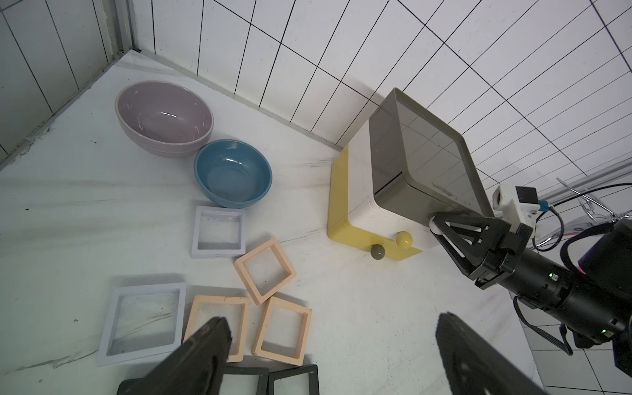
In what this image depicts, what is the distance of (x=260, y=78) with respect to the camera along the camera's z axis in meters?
0.483

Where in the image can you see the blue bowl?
[235,202]

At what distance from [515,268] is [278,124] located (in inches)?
18.85

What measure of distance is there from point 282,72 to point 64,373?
0.509 meters

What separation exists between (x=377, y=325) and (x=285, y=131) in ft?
1.408

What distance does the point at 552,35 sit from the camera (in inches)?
15.54

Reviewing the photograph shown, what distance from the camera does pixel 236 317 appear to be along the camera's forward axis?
30.5 cm

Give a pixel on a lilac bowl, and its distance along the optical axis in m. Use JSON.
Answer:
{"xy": [161, 145], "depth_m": 0.303}

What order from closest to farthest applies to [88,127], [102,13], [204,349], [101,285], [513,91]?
[204,349] < [101,285] < [88,127] < [102,13] < [513,91]

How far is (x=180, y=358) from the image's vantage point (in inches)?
2.70

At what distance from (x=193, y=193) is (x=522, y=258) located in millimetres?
446

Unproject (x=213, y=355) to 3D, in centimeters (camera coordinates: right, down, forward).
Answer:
(-4.2, 5.5, 8.3)

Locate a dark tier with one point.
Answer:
(428, 153)

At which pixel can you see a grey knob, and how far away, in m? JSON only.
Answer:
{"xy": [378, 252], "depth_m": 0.435}

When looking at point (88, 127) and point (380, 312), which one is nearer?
point (88, 127)

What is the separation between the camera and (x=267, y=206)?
0.406m

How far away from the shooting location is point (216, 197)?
323 mm

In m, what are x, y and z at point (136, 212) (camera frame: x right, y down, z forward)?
(-0.257, 0.018, 0.300)

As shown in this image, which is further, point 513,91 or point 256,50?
point 513,91

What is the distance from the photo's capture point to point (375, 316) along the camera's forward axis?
1.380ft

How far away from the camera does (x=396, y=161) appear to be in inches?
12.52

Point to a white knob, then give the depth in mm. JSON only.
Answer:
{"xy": [436, 230], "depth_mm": 328}

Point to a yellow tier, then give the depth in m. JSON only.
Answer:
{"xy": [338, 205], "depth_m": 0.437}
